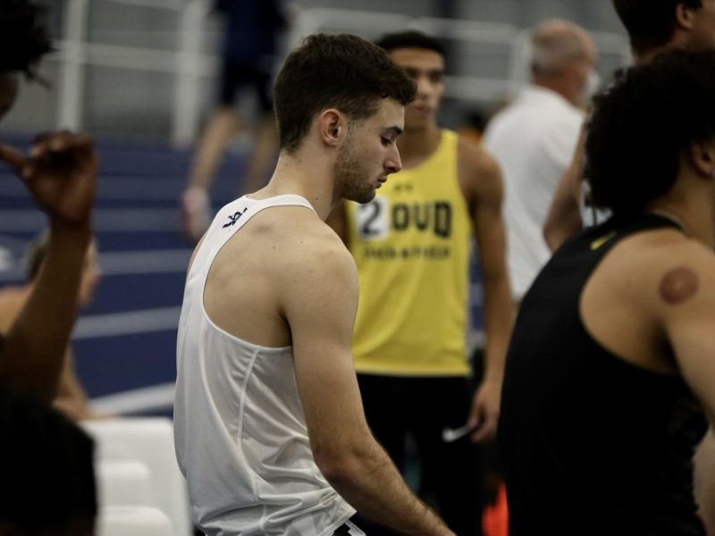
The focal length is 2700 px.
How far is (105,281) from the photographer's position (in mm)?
20567

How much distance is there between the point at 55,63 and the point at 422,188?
20.2 m

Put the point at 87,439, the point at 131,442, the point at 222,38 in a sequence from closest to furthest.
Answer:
1. the point at 87,439
2. the point at 131,442
3. the point at 222,38

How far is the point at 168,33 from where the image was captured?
35.3 metres

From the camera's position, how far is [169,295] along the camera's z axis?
20.2m

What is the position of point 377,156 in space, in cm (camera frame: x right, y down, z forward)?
(4, -25, 595)

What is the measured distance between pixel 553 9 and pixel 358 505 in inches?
1569

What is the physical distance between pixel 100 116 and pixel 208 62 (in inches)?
73.2

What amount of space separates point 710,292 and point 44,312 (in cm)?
177

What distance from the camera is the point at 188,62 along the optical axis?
102 feet

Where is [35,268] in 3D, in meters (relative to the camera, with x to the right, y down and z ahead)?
(-1.23, 0.00, 10.31)

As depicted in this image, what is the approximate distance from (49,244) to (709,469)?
1.58 metres

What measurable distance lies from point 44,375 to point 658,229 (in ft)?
5.10

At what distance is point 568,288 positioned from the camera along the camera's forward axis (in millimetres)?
5124

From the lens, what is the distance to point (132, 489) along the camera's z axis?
8.44 m

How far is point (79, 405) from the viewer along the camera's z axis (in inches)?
436

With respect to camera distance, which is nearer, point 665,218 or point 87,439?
point 87,439

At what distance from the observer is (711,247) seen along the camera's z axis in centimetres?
517

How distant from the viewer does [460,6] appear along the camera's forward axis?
4440 centimetres

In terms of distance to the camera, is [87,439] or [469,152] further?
[469,152]

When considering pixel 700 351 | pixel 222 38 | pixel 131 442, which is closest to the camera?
pixel 700 351

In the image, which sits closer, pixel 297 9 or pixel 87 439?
pixel 87 439

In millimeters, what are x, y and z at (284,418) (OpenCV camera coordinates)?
(-151, 313, 5607)
